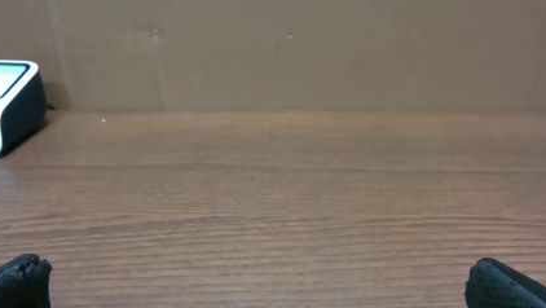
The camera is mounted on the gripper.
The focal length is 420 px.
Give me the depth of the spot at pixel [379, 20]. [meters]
~0.570m

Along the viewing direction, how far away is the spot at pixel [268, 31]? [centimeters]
~58.1cm

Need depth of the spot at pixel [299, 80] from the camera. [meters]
~0.617m

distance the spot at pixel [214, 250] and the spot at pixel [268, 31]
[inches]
~13.1in

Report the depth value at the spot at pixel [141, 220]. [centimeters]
~40.9cm

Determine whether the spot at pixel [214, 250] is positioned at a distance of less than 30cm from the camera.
no

